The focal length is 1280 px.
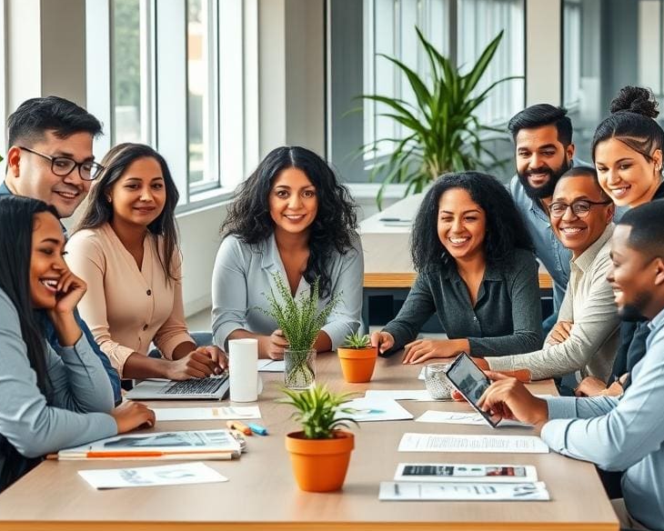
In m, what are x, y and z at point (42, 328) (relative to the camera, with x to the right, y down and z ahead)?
(-0.61, 0.13, 2.72)

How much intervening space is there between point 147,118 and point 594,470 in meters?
6.50

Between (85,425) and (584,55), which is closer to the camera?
(85,425)

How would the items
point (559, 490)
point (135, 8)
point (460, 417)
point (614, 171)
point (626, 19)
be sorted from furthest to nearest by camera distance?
point (626, 19)
point (135, 8)
point (614, 171)
point (460, 417)
point (559, 490)

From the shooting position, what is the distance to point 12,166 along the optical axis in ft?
11.0

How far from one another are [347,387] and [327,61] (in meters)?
7.69

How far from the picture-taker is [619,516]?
106 inches

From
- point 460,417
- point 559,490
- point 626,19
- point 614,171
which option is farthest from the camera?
point 626,19

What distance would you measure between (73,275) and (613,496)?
4.43 ft

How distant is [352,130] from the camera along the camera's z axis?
35.0ft

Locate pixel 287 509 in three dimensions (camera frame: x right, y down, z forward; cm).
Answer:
(-7, 40, 213)

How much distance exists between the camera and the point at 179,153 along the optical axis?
8871mm

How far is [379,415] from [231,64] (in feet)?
24.3

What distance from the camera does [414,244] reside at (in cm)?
380

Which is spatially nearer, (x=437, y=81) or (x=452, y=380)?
(x=452, y=380)

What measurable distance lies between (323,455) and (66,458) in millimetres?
577

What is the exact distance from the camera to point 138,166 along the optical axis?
363cm

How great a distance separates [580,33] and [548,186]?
633cm

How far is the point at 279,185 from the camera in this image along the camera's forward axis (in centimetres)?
379

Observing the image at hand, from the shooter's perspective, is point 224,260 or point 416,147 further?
point 416,147

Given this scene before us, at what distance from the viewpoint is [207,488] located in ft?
7.41

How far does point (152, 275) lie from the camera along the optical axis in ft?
12.3

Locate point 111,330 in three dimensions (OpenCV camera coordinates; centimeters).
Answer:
(-64, 19, 373)
